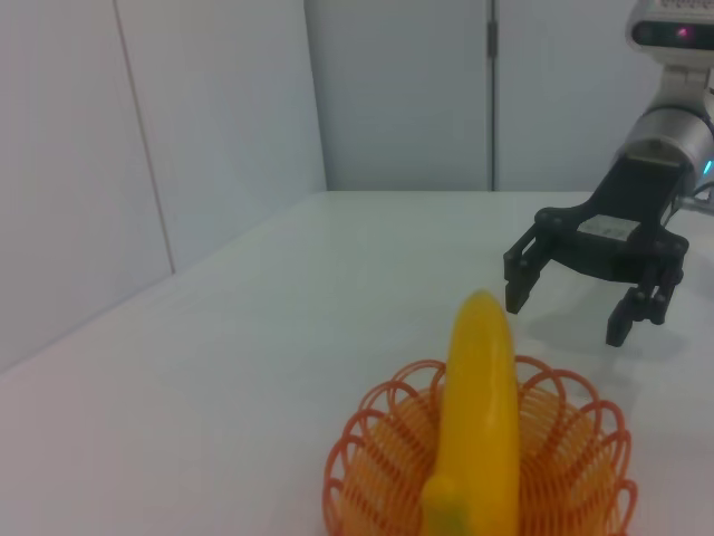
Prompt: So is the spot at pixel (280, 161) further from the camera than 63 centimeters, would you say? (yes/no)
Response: Yes

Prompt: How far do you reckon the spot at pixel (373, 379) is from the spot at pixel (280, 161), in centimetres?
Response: 48.8

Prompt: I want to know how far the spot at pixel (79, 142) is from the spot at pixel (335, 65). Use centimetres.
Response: 46.3

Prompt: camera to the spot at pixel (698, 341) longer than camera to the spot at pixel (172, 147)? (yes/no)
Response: No

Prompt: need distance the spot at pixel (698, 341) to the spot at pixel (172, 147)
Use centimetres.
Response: 49.8

